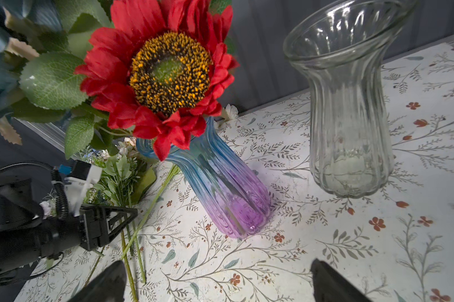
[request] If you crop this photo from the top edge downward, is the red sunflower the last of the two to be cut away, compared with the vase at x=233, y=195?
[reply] no
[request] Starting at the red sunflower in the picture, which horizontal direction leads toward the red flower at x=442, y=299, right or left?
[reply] right
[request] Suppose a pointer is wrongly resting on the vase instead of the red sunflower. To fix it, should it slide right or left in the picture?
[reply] left
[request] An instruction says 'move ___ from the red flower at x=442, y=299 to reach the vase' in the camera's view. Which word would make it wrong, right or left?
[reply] right
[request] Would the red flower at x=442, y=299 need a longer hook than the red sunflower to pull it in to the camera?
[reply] yes
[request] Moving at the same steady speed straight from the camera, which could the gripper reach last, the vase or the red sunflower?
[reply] the vase
